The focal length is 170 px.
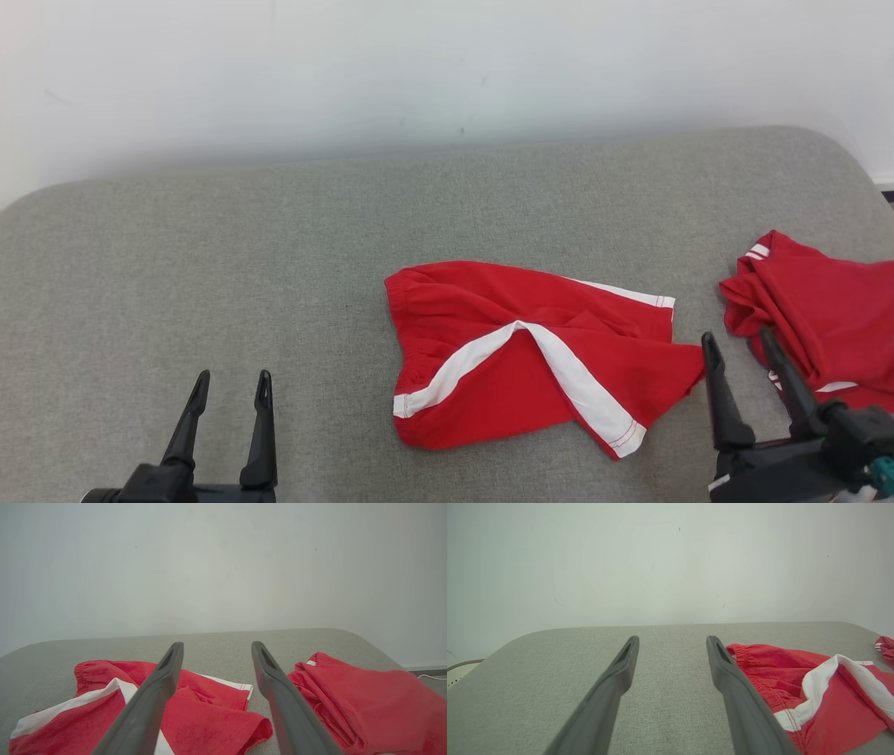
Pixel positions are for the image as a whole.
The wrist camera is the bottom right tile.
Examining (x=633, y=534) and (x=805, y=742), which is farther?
(x=633, y=534)

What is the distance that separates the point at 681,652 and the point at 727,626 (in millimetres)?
194

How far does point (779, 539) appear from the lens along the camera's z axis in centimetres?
55.2

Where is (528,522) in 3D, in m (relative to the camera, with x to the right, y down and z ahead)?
(-0.390, -0.280, 0.448)

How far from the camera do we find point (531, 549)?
474mm

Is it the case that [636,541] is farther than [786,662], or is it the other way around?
[636,541]

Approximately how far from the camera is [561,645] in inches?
13.63

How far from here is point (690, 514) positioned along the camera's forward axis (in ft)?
1.611

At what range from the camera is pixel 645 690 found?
0.783ft

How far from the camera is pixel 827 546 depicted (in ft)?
1.907

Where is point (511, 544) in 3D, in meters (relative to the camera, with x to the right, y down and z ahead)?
(-0.452, -0.228, 0.461)

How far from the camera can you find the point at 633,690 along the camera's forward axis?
23.7 centimetres

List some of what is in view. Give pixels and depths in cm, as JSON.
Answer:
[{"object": "garment", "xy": [824, 692], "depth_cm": 17.7}]

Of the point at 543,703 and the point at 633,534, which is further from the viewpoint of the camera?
the point at 633,534

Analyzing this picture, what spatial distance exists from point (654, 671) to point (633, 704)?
6.6 centimetres

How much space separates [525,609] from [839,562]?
1.128 meters

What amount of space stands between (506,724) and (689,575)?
0.530 m

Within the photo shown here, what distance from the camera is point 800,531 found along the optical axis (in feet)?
1.800
